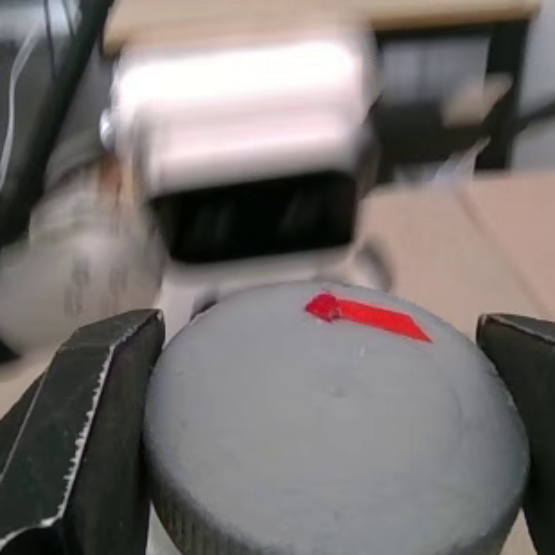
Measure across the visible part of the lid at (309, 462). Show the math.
Actual span ≈ 4.4 cm
Opposite edges: (145, 421), (516, 514)
Span in the image = sqrt((516 - 145)^2 + (514 - 421)^2) = 382 px
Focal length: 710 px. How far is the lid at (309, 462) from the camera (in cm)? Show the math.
Depth = focal length * actual span / span in the image = 710 * 4.4 / 382 = 8.2 cm
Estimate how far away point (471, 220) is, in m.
0.632
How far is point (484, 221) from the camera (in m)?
0.627
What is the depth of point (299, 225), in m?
0.149
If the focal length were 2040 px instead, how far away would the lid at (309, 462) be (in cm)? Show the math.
Depth = focal length * actual span / span in the image = 2040 * 4.4 / 382 = 23.5 cm
